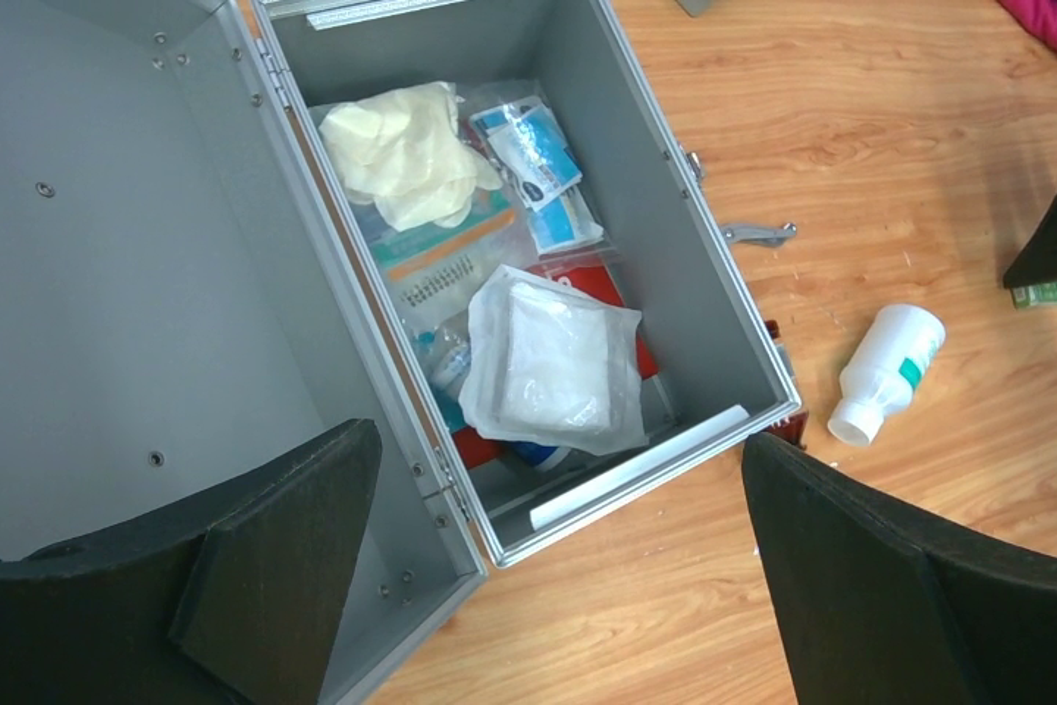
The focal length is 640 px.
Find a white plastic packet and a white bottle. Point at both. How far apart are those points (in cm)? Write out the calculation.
White plastic packet: pixel (551, 388), depth ≈ 31.9 cm
White bottle: pixel (905, 337), depth ≈ 41.7 cm
Offset in the image plane ≈ 23.5 cm
Depth offset = 41.7 − 31.9 = 9.8 cm
Straight-line distance = √(offset in the image plane² + depth offset²) = √(23.5² + 9.8²) = 25.5 cm
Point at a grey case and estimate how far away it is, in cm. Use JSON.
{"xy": [166, 334], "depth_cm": 20.2}
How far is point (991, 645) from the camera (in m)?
0.062
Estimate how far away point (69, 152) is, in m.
0.197
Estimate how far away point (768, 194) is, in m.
0.459
